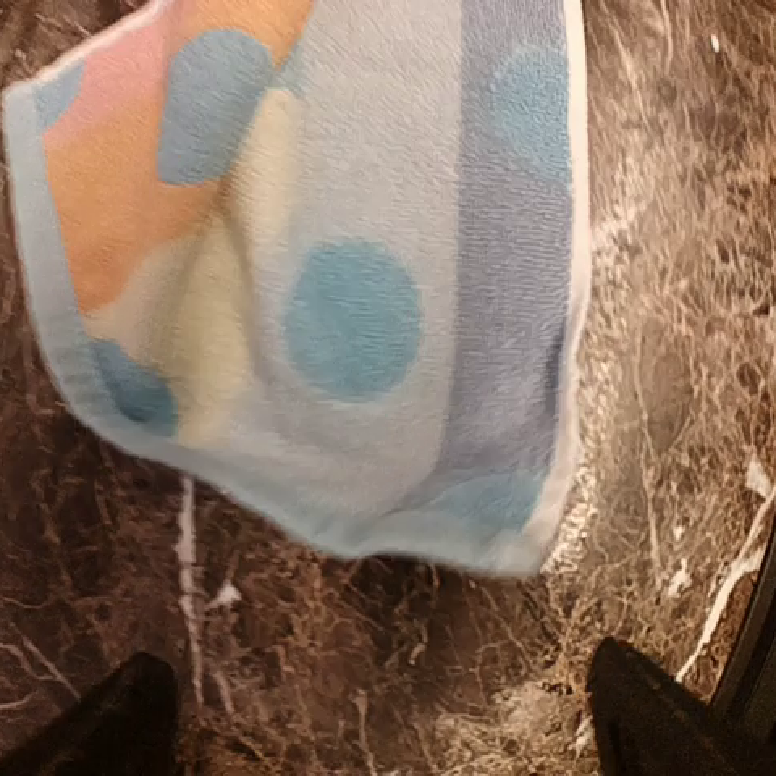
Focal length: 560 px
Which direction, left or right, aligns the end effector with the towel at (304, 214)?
I'd say left.
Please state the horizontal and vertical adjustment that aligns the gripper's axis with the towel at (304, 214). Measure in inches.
Shift 0.8 inches left and 2.8 inches up.
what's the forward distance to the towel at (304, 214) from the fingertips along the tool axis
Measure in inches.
Around 3.6 inches forward.
